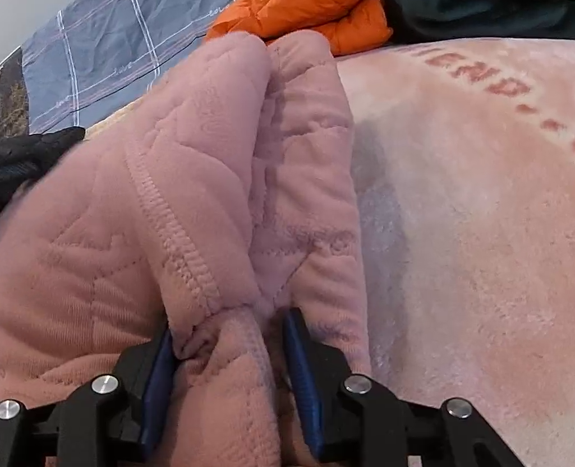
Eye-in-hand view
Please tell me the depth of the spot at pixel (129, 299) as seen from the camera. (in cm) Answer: 10.5 cm.
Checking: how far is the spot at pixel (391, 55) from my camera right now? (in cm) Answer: 27.3 cm.
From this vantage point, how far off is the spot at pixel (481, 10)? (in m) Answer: 0.257 m.
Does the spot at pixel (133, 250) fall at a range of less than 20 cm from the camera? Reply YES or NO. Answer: YES.
